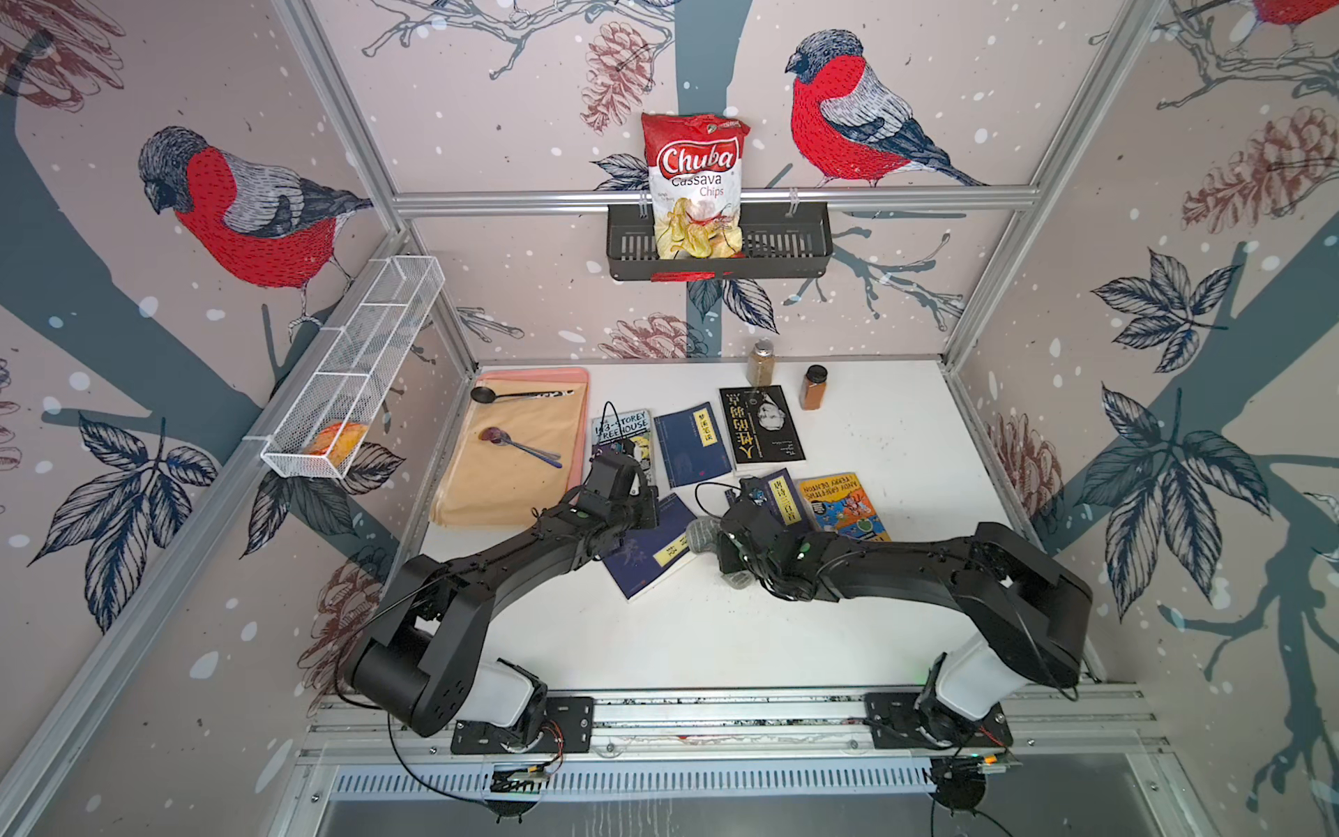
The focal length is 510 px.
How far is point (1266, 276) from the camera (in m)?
0.596
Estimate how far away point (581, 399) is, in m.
1.144
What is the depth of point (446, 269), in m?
1.077
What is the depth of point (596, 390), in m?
1.188
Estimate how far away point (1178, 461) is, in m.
0.710
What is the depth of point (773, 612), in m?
0.853
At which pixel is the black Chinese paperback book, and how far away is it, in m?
(761, 428), 1.085 m
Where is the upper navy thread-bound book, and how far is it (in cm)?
(690, 440), 107.3 cm
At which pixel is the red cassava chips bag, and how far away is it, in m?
(694, 163), 0.830 m
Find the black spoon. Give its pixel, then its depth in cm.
(482, 394), 115.6 cm
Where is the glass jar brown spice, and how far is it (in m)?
(762, 358), 1.120 m
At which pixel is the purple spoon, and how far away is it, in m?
(494, 434), 1.085 m
